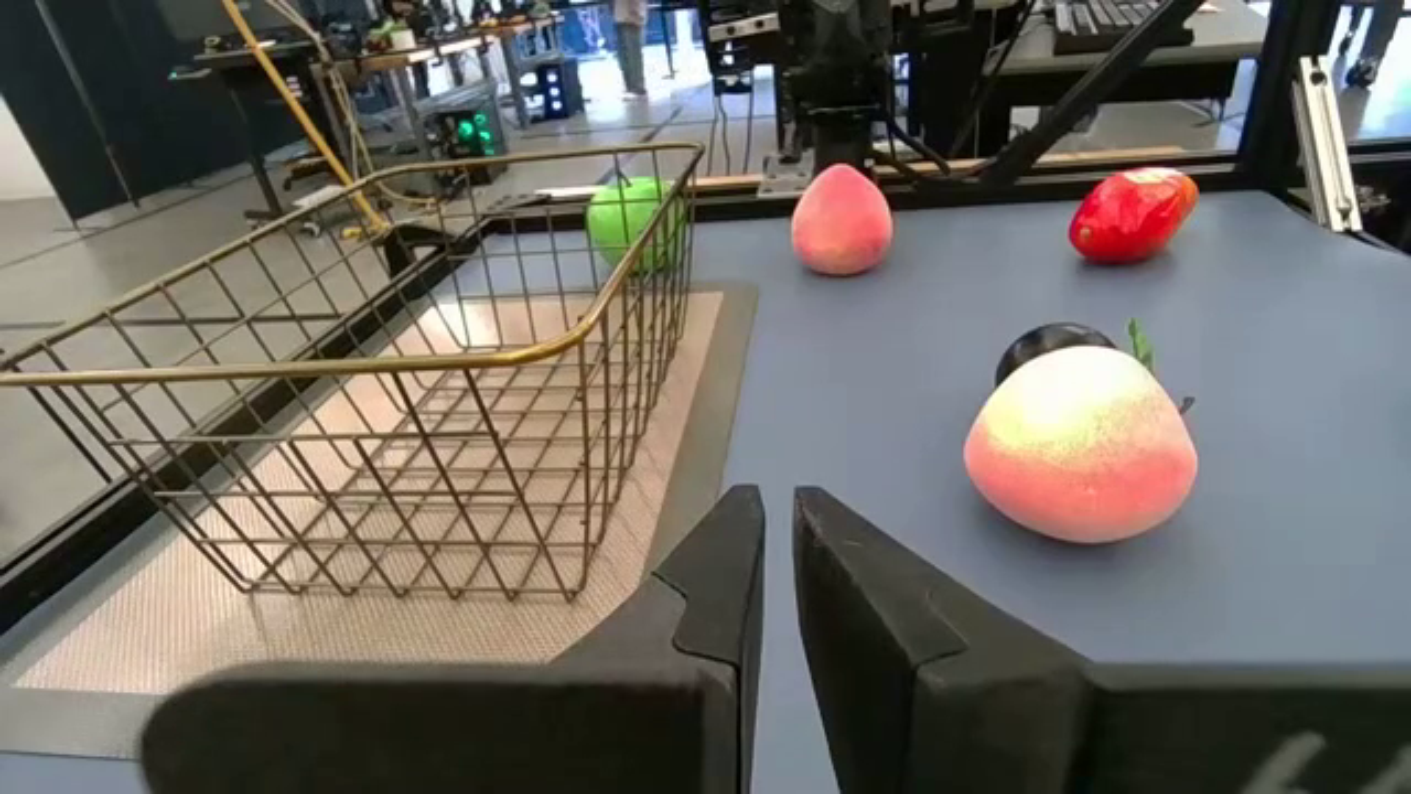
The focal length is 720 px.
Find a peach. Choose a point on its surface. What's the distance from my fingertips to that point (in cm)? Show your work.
Where the fingertips would meet: at (777, 530), depth ≈ 11.0 cm
Peach: at (841, 212), depth ≈ 53.7 cm
Ahead = object depth − fingertip depth = 53.7 − 11.0 = 42.7 cm
Right of the fingertips ≈ 8.7 cm
Down from the fingertips ≈ -16.4 cm
Total distance = √(ahead² + right² + down²) = √(42.7² + 8.7² + (-16.4)²) = 46.6 cm
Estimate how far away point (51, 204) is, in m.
4.80
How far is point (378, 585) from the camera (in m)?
0.32
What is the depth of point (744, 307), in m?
0.54
